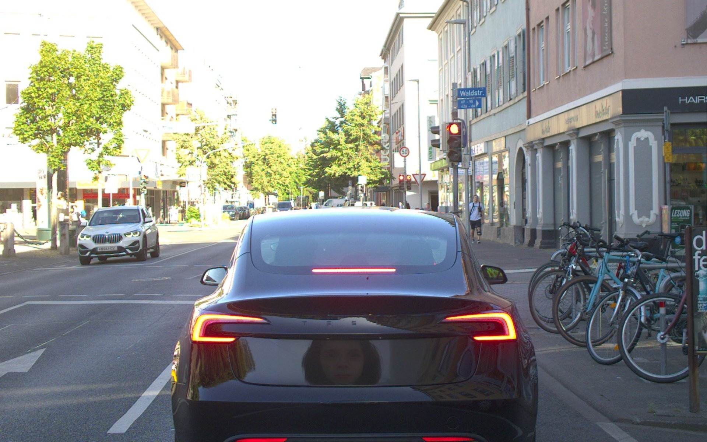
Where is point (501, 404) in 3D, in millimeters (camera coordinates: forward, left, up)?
(5683, -677, -840)

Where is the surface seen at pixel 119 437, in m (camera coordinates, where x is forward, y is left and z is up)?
(8.17, 1.50, -1.42)

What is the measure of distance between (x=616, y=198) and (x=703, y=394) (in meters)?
22.0

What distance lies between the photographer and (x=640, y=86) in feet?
89.0

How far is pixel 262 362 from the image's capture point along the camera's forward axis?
5792 millimetres

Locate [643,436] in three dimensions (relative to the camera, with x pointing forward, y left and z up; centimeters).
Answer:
(811, -188, -141)

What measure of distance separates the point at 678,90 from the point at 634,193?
2.38 m

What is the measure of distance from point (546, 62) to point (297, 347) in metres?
34.1

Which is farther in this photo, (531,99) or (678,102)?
(531,99)

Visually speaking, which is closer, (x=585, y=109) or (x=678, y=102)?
(x=678, y=102)

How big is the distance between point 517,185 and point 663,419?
133 feet

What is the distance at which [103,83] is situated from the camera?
44.6m

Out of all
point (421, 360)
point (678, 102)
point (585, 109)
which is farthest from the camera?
point (585, 109)

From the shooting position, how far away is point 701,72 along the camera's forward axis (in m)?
26.8

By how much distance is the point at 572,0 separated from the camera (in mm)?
34282

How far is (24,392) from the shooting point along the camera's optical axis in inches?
396

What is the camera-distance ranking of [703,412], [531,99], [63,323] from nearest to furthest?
[703,412]
[63,323]
[531,99]

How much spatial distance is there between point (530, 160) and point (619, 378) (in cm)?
3235

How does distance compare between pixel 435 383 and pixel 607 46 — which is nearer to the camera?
pixel 435 383

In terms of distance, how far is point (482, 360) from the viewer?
5762 mm

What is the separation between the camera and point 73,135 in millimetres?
44312

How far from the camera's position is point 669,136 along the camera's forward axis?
88.5ft

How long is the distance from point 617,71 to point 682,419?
21503mm
